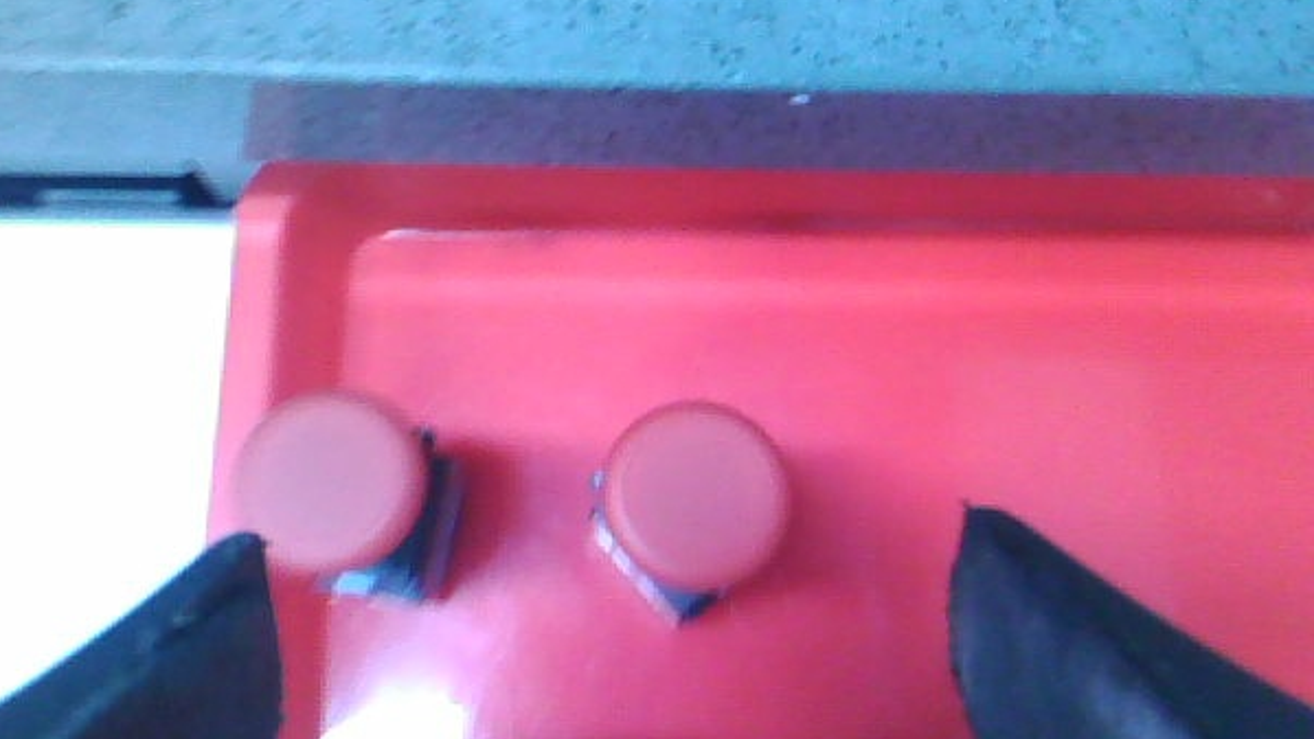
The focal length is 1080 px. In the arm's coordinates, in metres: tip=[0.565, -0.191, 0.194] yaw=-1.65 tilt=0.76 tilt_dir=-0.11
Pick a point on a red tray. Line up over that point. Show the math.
Red tray: at (1078, 356)
Spot straight below the gripper: (613, 697)
Offset right in the image ≈ 0.130 m
Offset up in the image ≈ 0.088 m
Image right, in the arm's axes = (cos(yaw), sin(yaw)) = (cos(-1.65), sin(-1.65)) = (-0.079, -0.997)
Image up, in the arm's axes = (-sin(yaw), cos(yaw)) = (0.997, -0.079)
Move = offset right · image right + offset up · image up = 0.130 · (-0.079, -0.997) + 0.088 · (0.997, -0.079) = (0.077, -0.137) m
Goal = tip + move = (0.565, -0.191) + (0.077, -0.137) = (0.642, -0.328) m
Distance to move = √(0.077² + (-0.137)²) = 0.157 m
Lined up before the move (within 0.02 m)? 0.157 ≥ 0.02, so no
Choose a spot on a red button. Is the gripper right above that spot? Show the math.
Red button: at (332, 468)
Spot straight below the gripper: (613, 697)
Offset right in the image ≈ -0.055 m
Offset up in the image ≈ 0.039 m
Image right, in the arm's axes = (cos(yaw), sin(yaw)) = (cos(-1.65), sin(-1.65)) = (-0.079, -0.997)
Image up, in the arm's axes = (-sin(yaw), cos(yaw)) = (0.997, -0.079)
Move = offset right · image right + offset up · image up = -0.055 · (-0.079, -0.997) + 0.039 · (0.997, -0.079) = (0.043, 0.052) m
Goal = tip + move = (0.565, -0.191) + (0.043, 0.052) = (0.608, -0.139) m
Distance to move = √(0.043² + 0.052²) = 0.067 m
Lined up (within 0.02 m)? 0.067 ≥ 0.02, so no
